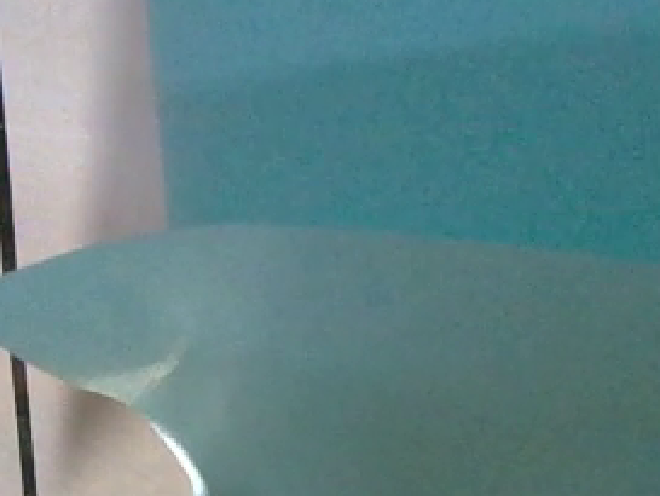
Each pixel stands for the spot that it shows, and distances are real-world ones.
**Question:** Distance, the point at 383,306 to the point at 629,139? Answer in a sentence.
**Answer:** Going straight from the point at 383,306 to the point at 629,139 covers 27 millimetres.

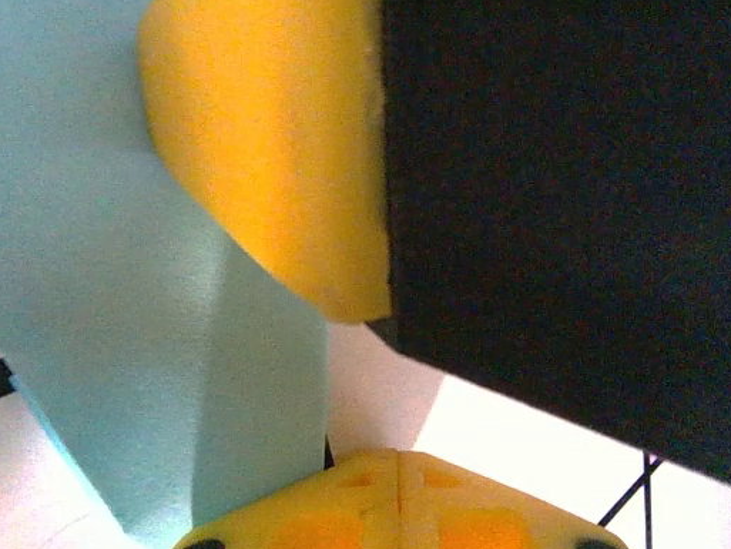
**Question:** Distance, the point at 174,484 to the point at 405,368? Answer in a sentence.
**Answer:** Going straight from the point at 174,484 to the point at 405,368 covers 41 millimetres.

